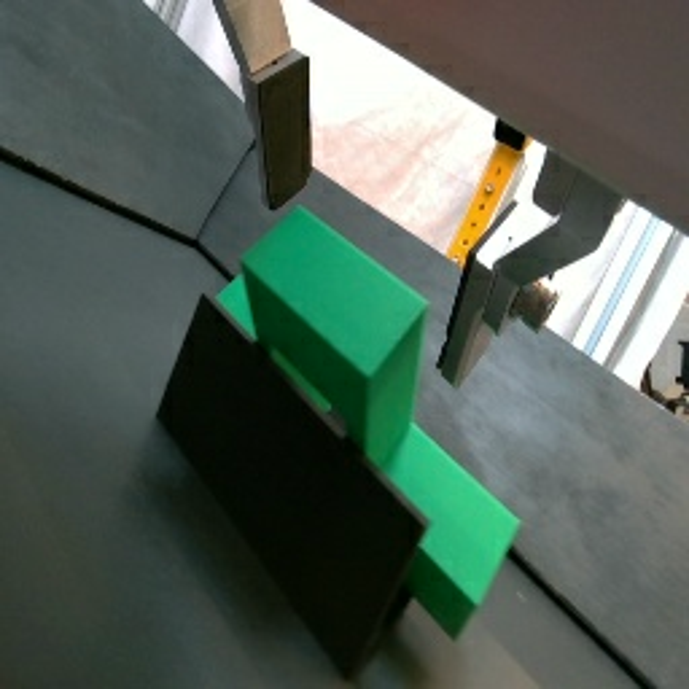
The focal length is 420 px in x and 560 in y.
Query: How much farther away does the spot at pixel (213, 176) sit than the spot at pixel (52, 523)?
A) 199.3 cm B) 93.4 cm C) 43.8 cm D) 20.5 cm
Result: C
Query: How far is the spot at pixel (405, 612) from where the picture was taken?
A) 30.6 cm B) 19.1 cm
Result: B
Query: Does the camera see the spot at pixel (200, 628) from a shorter distance than the spot at pixel (345, 100)?
A) No B) Yes
Result: B
Query: Can you tell how far the spot at pixel (197, 109) is from the camera?
A) 32.9 cm B) 89.7 cm C) 54.4 cm
Result: C
Query: what depth is the spot at pixel (496, 351) at
A) 22.0 cm B) 43.1 cm C) 84.6 cm D) 165.9 cm
Result: B
Query: Can you measure the spot at pixel (197, 109) to the spot at pixel (52, 523)?
A) 26.7 cm B) 51.2 cm
Result: B
